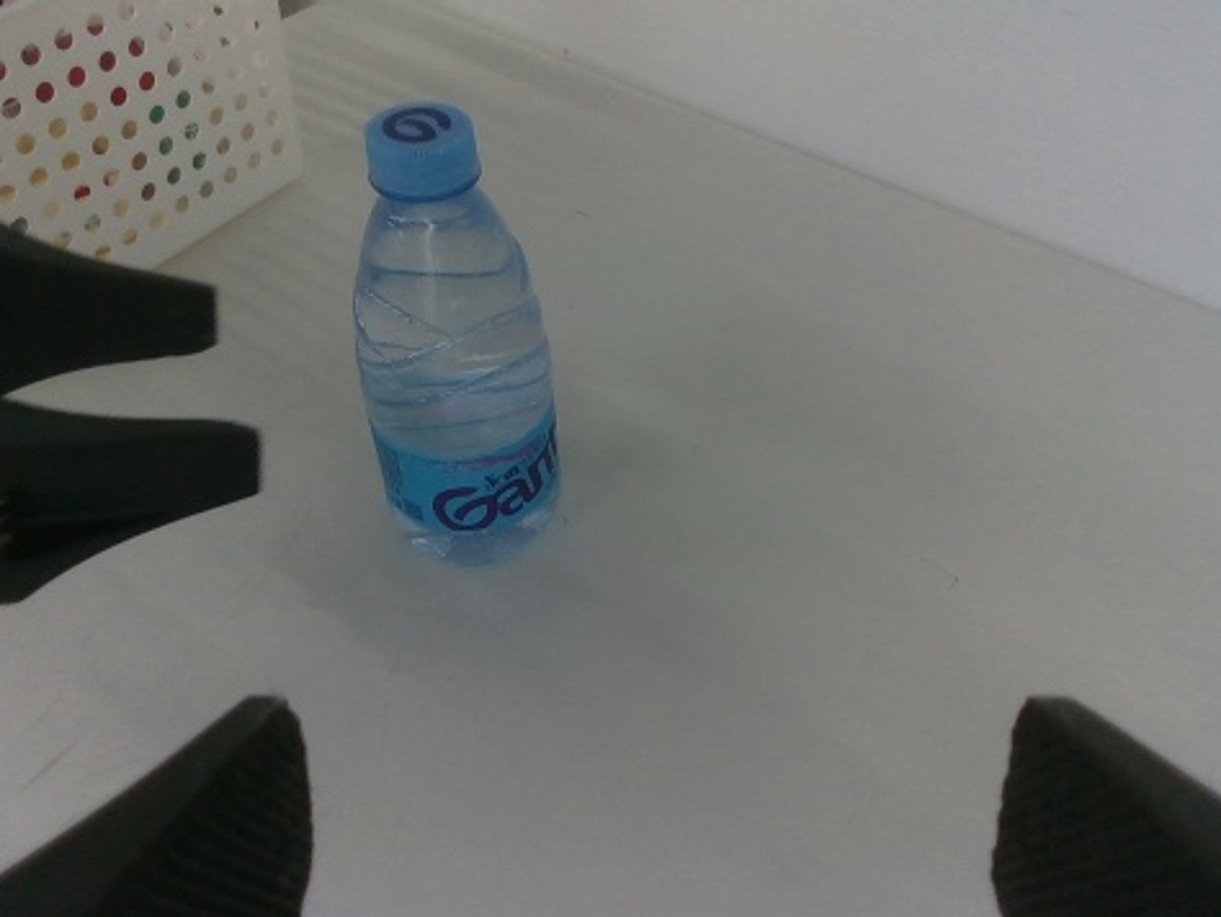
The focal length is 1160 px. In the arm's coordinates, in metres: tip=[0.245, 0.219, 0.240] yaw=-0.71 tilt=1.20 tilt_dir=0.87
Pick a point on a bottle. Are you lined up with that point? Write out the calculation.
Bottle: pixel (457, 364)
Where the gripper would land if lowered straight down: below the image
Gap right in the image ≈ -0.054 m
Gap up in the image ≈ 0.220 m
Image right, in the arm's axes = (cos(yaw), sin(yaw)) = (cos(-0.71), sin(-0.71)) = (0.758, -0.652)
Image up, in the arm's axes = (-sin(yaw), cos(yaw)) = (0.652, 0.758)
Move = gap right · image right + gap up · image up = -0.054 · (0.758, -0.652) + 0.220 · (0.652, 0.758) = (0.103, 0.202) m
Goal = tip + move = (0.245, 0.219) + (0.103, 0.202) = (0.348, 0.421) m
Length of the move = √(0.103² + 0.202²) = 0.227 m
Lined up (within 0.02 m)? 0.227 ≥ 0.02, so no
